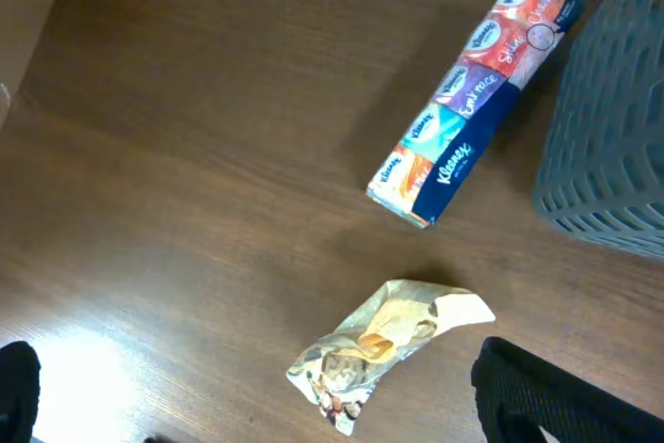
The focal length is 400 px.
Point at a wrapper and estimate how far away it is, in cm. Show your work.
Pixel: (415, 309)
Endpoints: (313, 401), (455, 288)
Apparent size = √((455 - 313)² + (401 - 288)²) = 181 px
Actual size ≈ 17.1 cm
Depth = focal length × actual size / apparent size = 400 × 17.1 / 181 = 37.8 cm
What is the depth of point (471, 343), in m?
0.412
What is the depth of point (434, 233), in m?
0.432
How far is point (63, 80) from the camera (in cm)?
54.2
